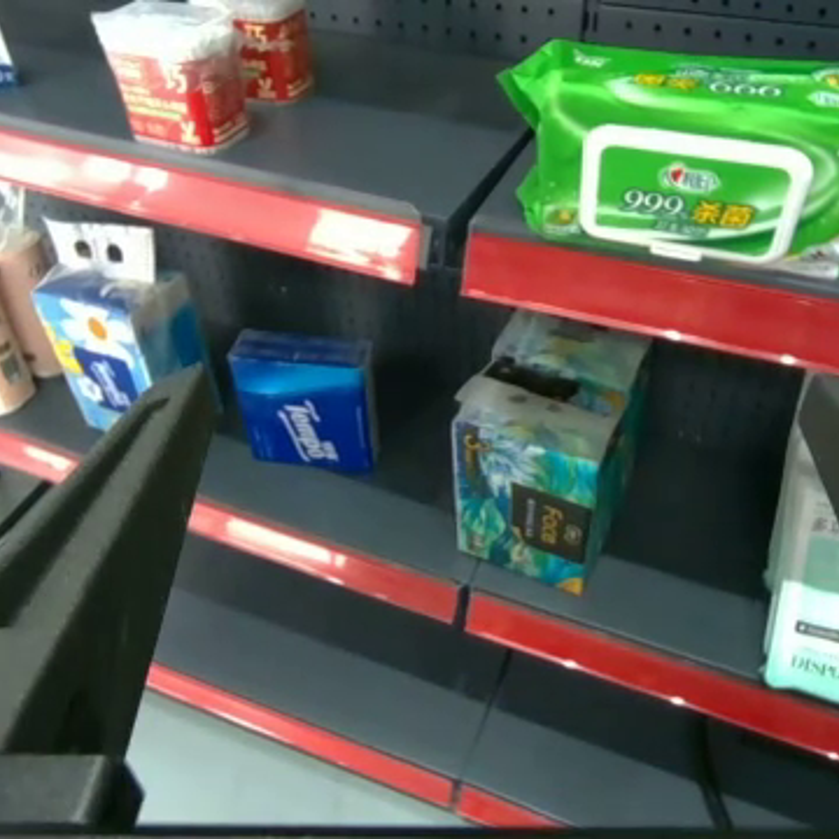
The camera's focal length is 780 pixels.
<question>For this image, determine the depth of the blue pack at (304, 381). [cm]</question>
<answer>79.7 cm</answer>
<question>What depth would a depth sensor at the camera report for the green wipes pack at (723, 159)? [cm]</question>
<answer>38.5 cm</answer>
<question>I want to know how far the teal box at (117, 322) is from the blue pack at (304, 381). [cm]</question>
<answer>20.2 cm</answer>
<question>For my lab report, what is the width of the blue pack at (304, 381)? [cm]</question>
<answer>14.4 cm</answer>
